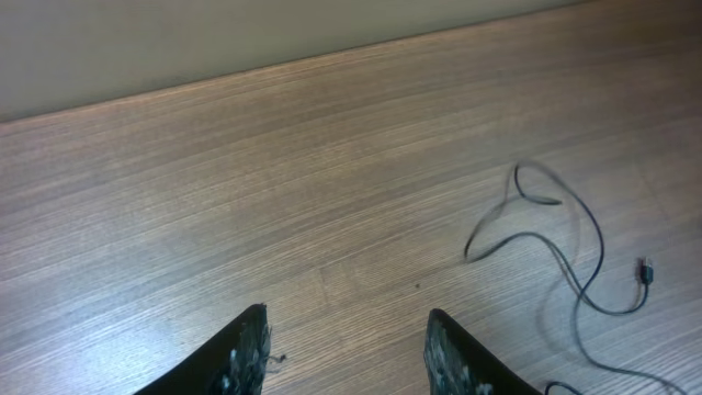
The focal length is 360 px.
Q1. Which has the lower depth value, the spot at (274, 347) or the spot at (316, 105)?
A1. The spot at (274, 347) is nearer the lens.

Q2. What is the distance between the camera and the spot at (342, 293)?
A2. Roughly 39.9 centimetres.

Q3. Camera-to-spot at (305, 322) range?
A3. Somewhere near 38.4 centimetres.

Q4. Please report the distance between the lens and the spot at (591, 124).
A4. That's 52.4 centimetres.

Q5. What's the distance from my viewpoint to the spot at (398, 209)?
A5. Estimated at 44.1 centimetres.

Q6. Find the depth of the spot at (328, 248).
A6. Roughly 41.3 centimetres.

